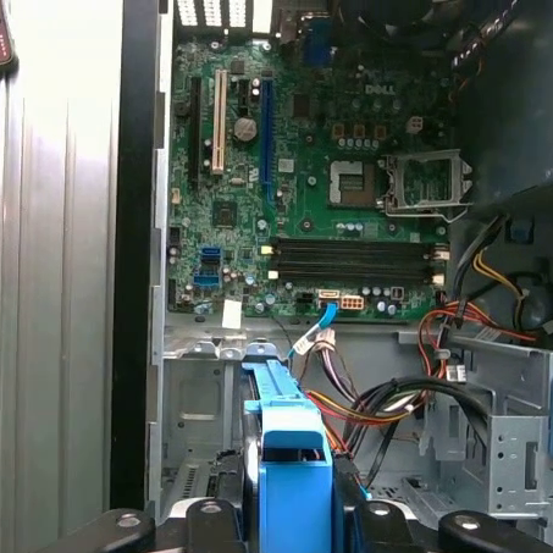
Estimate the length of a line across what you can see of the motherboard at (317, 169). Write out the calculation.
Physical size ≈ 23.0 cm
Edge pixels: (311, 315), (323, 44)
Apparent size = √((323 - 311)² + (315 - 44)²) = 271 px
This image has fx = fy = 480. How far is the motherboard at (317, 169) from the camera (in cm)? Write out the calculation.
Distance from the camera = focal length × physical size / apparent size = 480 × 23.0 / 271 = 40.7 cm
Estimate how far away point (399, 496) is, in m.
0.410
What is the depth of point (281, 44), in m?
0.411
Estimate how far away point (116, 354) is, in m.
0.259
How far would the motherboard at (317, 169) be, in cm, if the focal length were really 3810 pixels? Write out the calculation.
Distance from the camera = focal length × physical size / apparent size = 3810 × 23.0 / 271 = 323.4 cm
